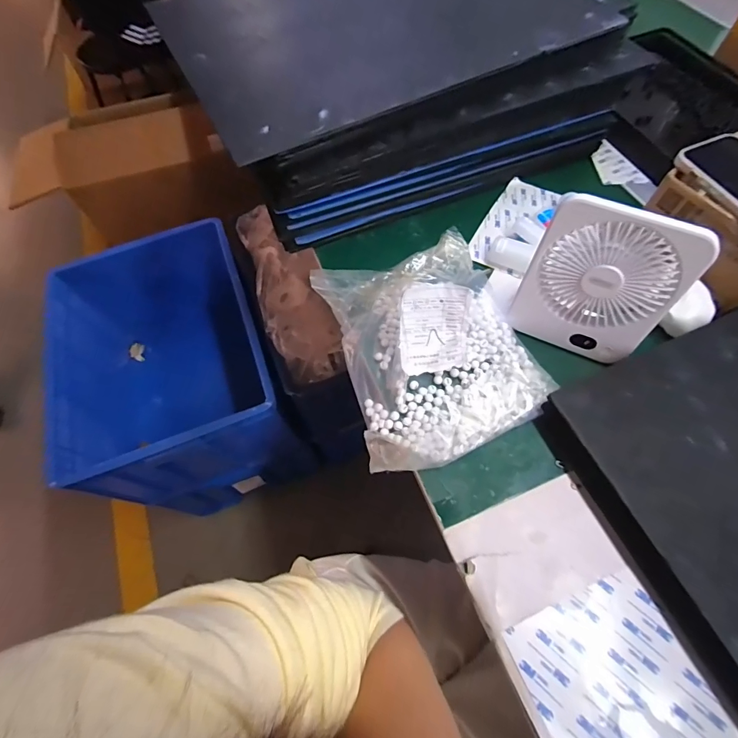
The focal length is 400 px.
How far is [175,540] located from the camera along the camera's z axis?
1166 millimetres

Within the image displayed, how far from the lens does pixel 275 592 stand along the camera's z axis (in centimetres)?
26.6

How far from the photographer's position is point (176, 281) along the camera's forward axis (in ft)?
3.481

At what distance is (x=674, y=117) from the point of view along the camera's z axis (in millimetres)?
625

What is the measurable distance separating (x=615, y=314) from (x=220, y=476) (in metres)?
0.859

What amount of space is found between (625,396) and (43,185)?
1.891 m

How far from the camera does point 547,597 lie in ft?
1.127

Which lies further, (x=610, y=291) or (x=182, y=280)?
(x=182, y=280)

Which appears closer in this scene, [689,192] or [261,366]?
[689,192]

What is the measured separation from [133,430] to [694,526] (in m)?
1.272

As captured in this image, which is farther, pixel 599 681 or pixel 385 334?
pixel 385 334

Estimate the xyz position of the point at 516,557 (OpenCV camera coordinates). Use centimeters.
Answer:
(13.2, 16.9, 35.5)

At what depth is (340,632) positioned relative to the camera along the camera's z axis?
26.7cm

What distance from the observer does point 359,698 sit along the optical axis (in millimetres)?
263

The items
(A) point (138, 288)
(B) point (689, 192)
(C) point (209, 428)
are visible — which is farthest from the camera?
(A) point (138, 288)

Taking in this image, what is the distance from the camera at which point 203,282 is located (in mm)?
1086

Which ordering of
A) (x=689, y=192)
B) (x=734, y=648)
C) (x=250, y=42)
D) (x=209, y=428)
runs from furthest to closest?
1. (x=209, y=428)
2. (x=250, y=42)
3. (x=689, y=192)
4. (x=734, y=648)

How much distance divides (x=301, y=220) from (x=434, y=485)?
1.168 feet

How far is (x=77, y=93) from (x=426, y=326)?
8.956 feet

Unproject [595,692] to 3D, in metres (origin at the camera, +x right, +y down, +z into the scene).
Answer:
(0.178, 0.254, 0.311)

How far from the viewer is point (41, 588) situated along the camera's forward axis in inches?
45.40

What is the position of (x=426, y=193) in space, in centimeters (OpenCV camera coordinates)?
(7.8, -23.8, 53.7)

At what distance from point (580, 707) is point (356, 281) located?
0.441 meters
